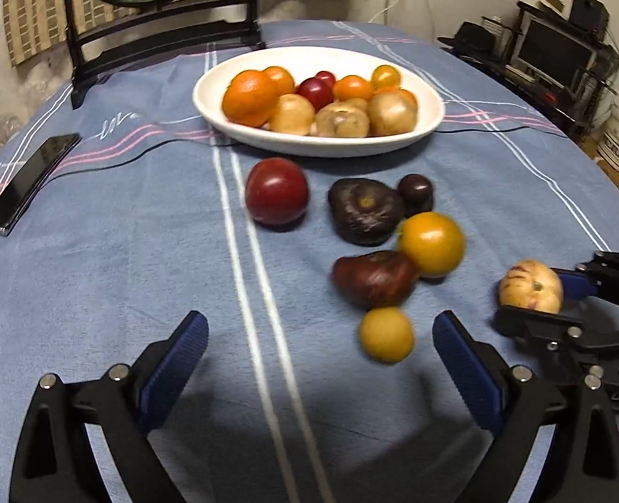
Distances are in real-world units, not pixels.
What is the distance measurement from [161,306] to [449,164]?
9.72 inches

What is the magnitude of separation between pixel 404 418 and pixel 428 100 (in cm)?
29.6

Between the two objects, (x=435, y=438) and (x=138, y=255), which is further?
(x=138, y=255)

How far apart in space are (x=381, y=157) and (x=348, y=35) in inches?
16.90

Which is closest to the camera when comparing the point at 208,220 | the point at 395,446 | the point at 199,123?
the point at 395,446

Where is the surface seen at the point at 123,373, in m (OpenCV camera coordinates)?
(-0.056, 0.038, 0.068)

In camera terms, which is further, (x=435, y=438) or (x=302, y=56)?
(x=302, y=56)

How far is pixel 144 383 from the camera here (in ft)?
0.221

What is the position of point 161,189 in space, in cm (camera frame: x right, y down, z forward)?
(-11.2, -4.4, 19.2)

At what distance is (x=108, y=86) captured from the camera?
0.340 meters

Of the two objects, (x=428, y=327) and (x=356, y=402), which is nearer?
(x=356, y=402)

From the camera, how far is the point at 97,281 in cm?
14.5

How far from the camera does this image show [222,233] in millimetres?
173

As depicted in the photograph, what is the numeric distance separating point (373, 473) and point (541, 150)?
1.267 ft

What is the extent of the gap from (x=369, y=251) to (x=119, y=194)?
0.632ft

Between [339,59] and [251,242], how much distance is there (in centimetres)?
30.4

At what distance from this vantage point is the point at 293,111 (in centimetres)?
20.4

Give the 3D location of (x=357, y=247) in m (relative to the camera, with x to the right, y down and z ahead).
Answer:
(0.029, -0.002, 0.173)

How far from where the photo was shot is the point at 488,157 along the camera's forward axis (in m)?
0.240

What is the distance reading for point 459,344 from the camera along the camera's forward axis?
0.283 ft

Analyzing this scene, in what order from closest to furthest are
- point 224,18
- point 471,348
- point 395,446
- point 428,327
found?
point 471,348
point 395,446
point 428,327
point 224,18

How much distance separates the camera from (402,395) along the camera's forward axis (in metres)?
0.120

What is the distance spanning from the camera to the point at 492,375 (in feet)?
0.220
